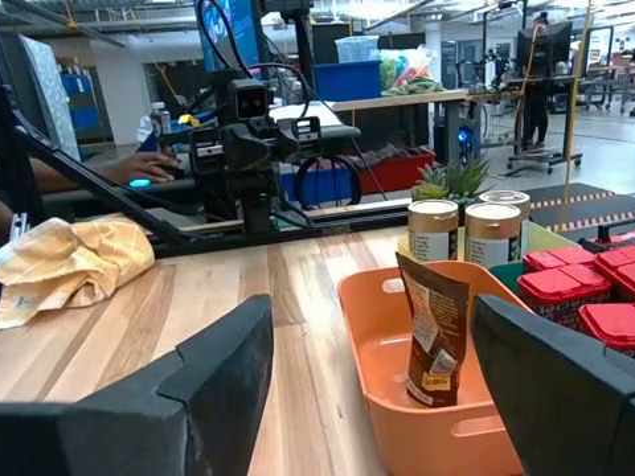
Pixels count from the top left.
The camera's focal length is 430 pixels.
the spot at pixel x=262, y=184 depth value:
73 centimetres
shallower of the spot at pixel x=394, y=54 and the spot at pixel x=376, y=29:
the spot at pixel x=394, y=54
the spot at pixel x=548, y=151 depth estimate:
411 centimetres
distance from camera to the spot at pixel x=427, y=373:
34 centimetres
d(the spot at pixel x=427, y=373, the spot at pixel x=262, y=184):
48 centimetres
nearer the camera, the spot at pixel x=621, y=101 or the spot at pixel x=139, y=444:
the spot at pixel x=139, y=444
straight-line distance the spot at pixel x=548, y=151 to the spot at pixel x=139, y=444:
475 centimetres
